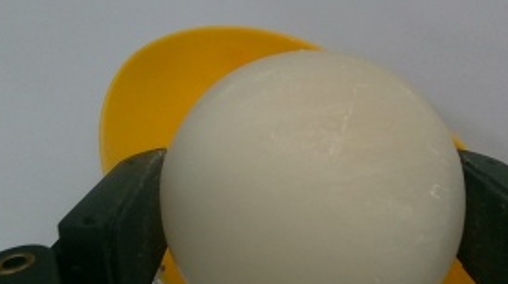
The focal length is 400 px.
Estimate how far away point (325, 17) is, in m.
0.185
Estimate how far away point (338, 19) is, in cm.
18.3
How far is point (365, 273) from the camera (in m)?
0.074
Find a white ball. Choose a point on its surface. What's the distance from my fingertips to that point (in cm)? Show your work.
Where the fingertips would meet: at (306, 176), depth ≈ 11.2 cm
White ball: at (314, 180), depth ≈ 7.5 cm
Forward = object depth − fingertip depth = 7.5 − 11.2 = -3.7 cm
Right of the fingertips ≈ -0.1 cm
Down from the fingertips ≈ -0.1 cm
Straight-line distance = √(forward² + right² + down²) = √((-3.7)² + (-0.1)² + (-0.1)²) = 3.7 cm
